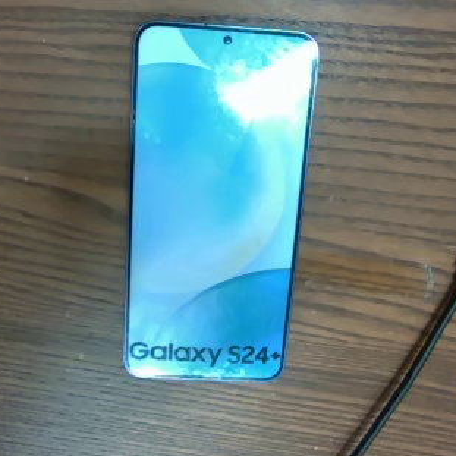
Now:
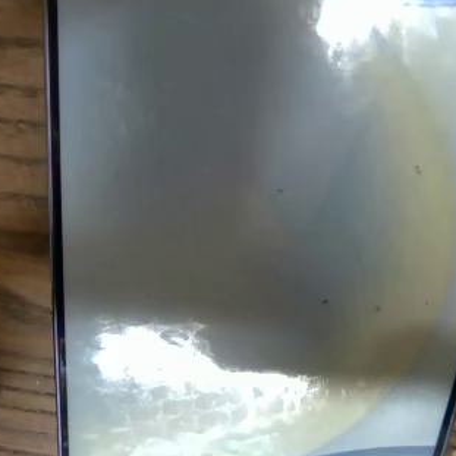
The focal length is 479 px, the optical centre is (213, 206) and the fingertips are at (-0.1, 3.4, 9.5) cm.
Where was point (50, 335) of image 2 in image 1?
[121, 225]
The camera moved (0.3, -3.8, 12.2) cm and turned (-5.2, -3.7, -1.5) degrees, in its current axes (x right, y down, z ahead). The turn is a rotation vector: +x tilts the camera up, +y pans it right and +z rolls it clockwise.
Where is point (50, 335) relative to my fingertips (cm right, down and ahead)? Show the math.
Same point in image 1: (121, 225)
Lens distortion: small
Corrected for the turn = (121, 225) rotated by (5.2, 3.7, 1.5) degrees = (153, 180)
Shift in y = 180 - 335 = -155 px
Pixels from centre = 180 - 206 = -26 px
Depth = (focal length * move down - pixels from centre * move ahead) / shift = (479 * (-3.8) - (-26) * 12.2) / (-155) = (-1820.2 - (-317.2)) / (-155) = -1503 / (-155) = 9.7 cm
Right of the camera = (x - centre x) * depth / focal length = (50 - 213) * 9.7 / 479 = -3.3 cm
Down from the camera = (y - centre y) * depth / focal length = (335 - 206) * 9.7 / 479 = 2.6 cm
Offset = (right, down, depth) - fingertips = (-3.3, 2.6, 9.7) - (-0.1, 3.4, 9.5) = (-3.2, -0.8, 0.2) cm
Would closing now pinch that exact spot? maybe
